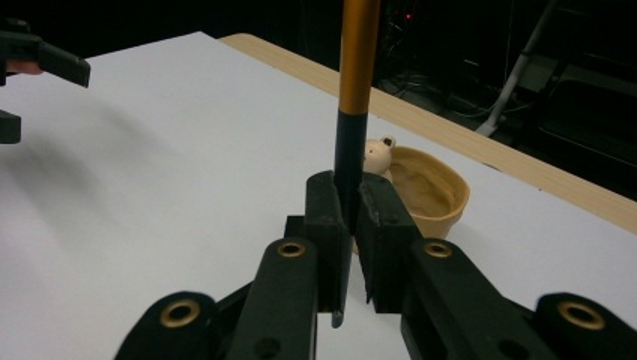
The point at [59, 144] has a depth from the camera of 34 cm.
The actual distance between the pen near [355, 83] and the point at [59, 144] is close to 39 cm.
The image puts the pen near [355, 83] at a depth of 8 cm.
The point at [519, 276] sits 26 cm from the camera.
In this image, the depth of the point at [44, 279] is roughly 24 cm.
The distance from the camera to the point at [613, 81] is 117 cm.
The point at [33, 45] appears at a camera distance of 28 cm.
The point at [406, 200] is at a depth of 28 cm.
